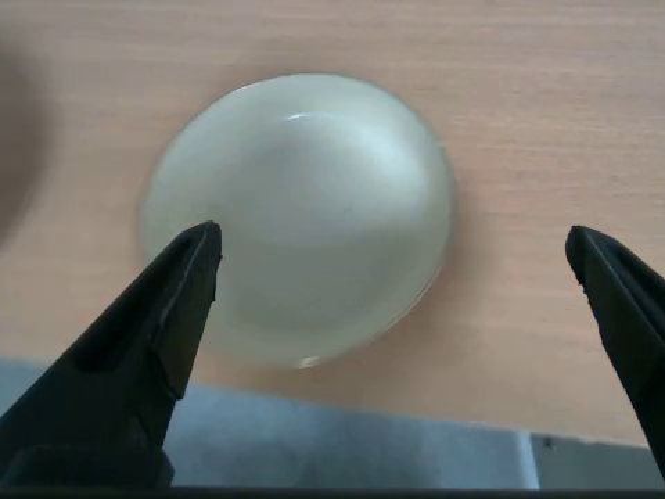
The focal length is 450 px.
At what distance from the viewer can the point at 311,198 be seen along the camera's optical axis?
242 millimetres

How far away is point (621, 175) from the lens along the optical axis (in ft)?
0.729

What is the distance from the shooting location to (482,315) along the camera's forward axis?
20.3 centimetres

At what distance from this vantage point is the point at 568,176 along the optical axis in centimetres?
22.6

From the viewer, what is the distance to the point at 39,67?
0.324 meters

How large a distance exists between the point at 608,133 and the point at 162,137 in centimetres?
25.3

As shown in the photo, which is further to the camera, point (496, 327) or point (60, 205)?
point (60, 205)

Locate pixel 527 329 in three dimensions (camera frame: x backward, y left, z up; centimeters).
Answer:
(-19.7, -8.7, -3.6)

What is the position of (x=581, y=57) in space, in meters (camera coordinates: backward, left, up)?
(-0.260, -0.148, 0.115)

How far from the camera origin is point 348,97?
245mm

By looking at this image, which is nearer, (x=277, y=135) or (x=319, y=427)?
(x=319, y=427)

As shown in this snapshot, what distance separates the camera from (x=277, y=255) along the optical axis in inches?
9.09

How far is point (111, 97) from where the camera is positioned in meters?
0.300

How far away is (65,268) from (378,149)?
0.575ft

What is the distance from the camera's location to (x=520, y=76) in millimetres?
260

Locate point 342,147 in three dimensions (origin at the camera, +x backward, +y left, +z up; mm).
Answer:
(-247, -6, 55)

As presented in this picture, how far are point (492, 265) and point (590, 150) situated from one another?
8.8cm

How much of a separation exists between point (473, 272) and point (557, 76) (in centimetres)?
13.6

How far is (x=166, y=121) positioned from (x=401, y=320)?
18.8cm

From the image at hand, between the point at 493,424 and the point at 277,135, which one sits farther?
the point at 277,135

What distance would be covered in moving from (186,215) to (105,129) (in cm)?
9.3
